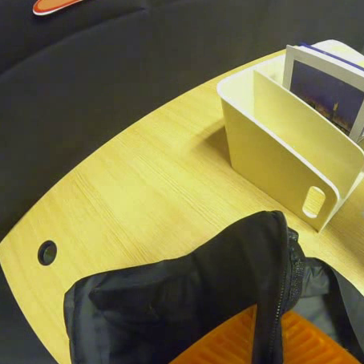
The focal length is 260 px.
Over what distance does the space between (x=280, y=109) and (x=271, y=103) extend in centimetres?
1.8

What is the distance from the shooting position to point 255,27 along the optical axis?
0.571 metres

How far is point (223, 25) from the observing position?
515mm

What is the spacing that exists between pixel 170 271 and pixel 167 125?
1.296 ft

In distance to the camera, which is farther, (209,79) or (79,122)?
(209,79)

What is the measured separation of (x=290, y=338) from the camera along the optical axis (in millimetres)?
86

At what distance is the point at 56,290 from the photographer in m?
0.438

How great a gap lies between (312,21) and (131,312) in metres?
0.961

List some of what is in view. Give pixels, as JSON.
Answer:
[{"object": "black schoolbag", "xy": [204, 293]}, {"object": "cream bookshelf", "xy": [288, 145]}]

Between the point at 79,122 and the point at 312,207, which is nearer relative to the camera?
the point at 312,207

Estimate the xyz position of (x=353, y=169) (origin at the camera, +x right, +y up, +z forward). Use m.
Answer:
(0.259, 0.028, 0.328)

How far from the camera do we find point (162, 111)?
2.134 ft

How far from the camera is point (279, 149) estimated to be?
31.8 cm

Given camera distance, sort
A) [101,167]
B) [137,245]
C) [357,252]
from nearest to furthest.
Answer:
[357,252], [137,245], [101,167]

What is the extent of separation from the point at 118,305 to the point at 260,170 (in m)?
0.331

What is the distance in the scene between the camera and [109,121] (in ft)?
1.885

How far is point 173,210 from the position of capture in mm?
473

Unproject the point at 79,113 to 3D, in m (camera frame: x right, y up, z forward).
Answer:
(-0.224, 0.162, 0.494)
